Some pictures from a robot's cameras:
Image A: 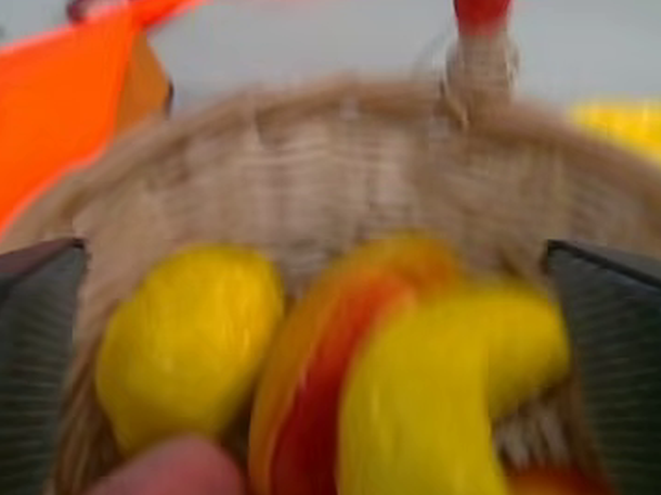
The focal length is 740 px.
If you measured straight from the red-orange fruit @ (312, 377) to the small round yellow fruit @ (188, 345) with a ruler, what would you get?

4.6 cm.

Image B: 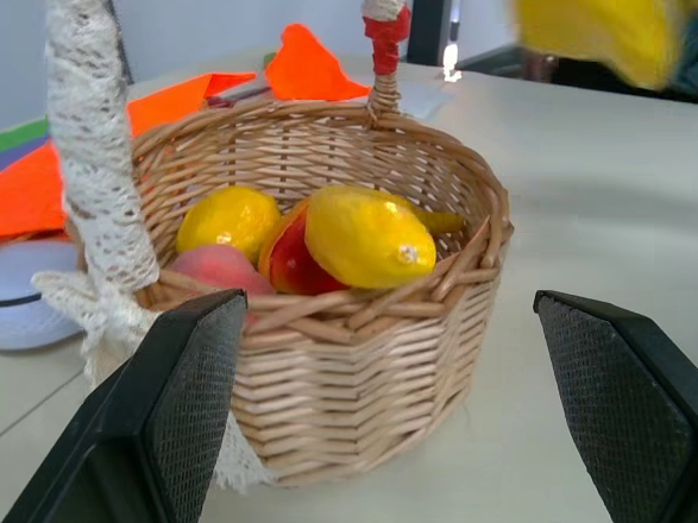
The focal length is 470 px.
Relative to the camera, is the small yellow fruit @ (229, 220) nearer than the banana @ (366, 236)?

No.

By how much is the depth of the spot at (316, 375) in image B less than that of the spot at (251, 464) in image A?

3.8 cm.

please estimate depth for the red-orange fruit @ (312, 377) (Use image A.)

20.2 cm.

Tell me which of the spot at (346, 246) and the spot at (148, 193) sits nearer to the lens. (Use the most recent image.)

The spot at (346, 246).

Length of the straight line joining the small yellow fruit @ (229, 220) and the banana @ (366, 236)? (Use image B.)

15.4 cm.

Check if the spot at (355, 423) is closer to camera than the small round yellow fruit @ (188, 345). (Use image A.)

Yes.

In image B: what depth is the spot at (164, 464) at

6.2 cm.

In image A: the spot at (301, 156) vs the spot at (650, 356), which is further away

The spot at (301, 156).

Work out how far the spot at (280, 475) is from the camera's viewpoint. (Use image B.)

19.7 cm.

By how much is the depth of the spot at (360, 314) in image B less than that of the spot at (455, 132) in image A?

7.6 cm.

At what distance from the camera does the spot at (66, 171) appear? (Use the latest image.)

13.1 cm.

